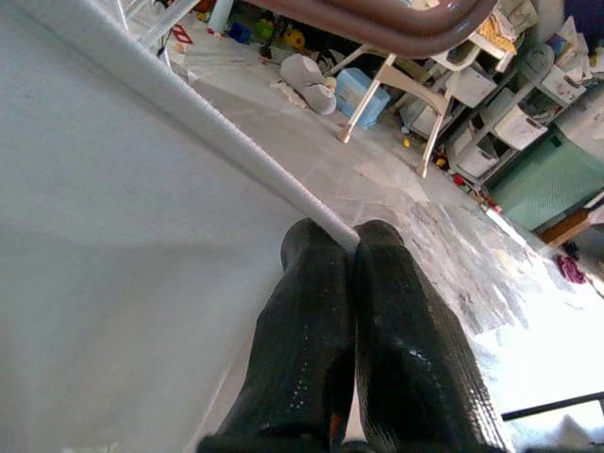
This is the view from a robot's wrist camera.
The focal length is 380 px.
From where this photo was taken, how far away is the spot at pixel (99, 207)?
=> The depth is 0.091 meters.
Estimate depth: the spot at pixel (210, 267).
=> Its depth is about 0.102 meters.
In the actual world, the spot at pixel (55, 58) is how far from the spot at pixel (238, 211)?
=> Around 0.045 meters.
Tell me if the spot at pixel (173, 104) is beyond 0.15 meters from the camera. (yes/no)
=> no
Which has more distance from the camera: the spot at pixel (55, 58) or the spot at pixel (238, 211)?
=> The spot at pixel (238, 211), by depth.
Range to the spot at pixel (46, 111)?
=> Close to 0.074 meters.
